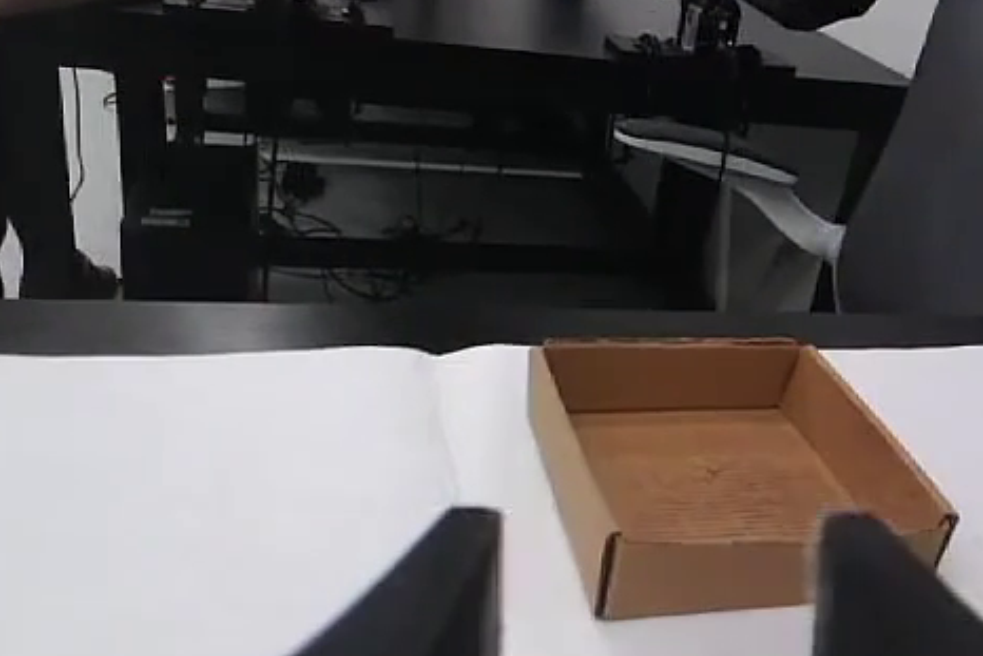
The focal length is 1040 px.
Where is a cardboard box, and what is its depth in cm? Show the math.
Position in the image: (701, 456)
Edge pixels: (552, 483), (907, 455)
Size in pixels = √((907 - 552)² + (483 - 455)²) = 356 px
Physical size ≈ 16.2 cm
Distance from the camera = focal length · physical size / size in pixels = 1040 · 16.2 / 356 = 47.3 cm
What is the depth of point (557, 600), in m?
0.409
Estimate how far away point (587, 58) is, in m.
1.348
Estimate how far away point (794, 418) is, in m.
0.556
